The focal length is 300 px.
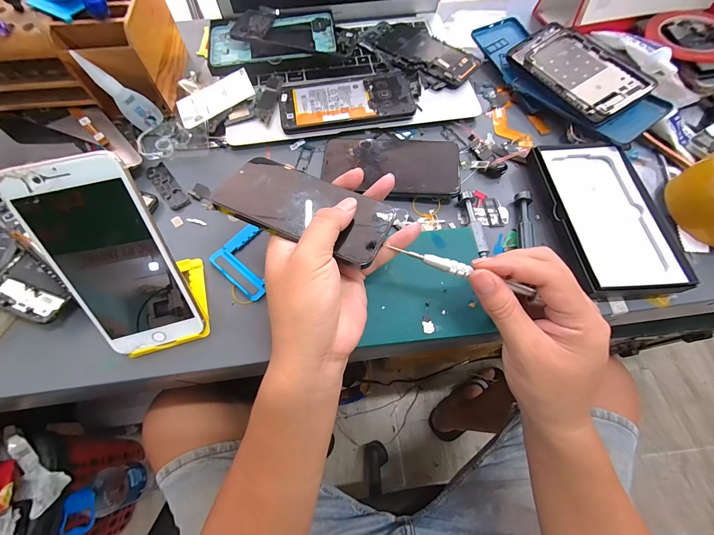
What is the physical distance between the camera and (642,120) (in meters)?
0.343

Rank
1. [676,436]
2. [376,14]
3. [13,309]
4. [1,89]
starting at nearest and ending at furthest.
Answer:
[13,309], [1,89], [376,14], [676,436]

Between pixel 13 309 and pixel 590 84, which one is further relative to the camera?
pixel 590 84

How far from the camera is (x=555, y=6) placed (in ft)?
1.526

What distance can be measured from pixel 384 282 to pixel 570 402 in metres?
0.168

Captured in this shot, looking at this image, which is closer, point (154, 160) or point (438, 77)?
point (154, 160)

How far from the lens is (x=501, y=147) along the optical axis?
376mm

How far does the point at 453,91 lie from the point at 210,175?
0.329 metres

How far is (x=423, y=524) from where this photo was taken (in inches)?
17.22

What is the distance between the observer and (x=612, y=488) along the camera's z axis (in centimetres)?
24.9

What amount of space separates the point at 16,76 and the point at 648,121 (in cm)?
70.9

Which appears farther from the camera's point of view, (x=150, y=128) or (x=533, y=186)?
(x=150, y=128)

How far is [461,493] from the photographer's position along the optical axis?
1.481 feet

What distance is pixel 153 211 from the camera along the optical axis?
0.333m

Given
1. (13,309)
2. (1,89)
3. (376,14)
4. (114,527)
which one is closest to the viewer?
(13,309)

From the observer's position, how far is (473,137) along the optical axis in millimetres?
382

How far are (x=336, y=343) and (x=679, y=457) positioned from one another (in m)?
1.209

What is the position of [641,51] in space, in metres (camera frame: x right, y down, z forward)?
(0.355, -0.269, 0.380)

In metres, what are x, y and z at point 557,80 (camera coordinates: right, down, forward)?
(0.247, -0.231, 0.376)

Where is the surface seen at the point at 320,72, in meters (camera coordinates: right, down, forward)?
(-0.051, -0.271, 0.422)

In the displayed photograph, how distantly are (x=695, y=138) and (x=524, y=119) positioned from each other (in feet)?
0.626

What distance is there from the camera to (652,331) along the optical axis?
69.4 cm

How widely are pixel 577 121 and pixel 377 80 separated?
249 mm
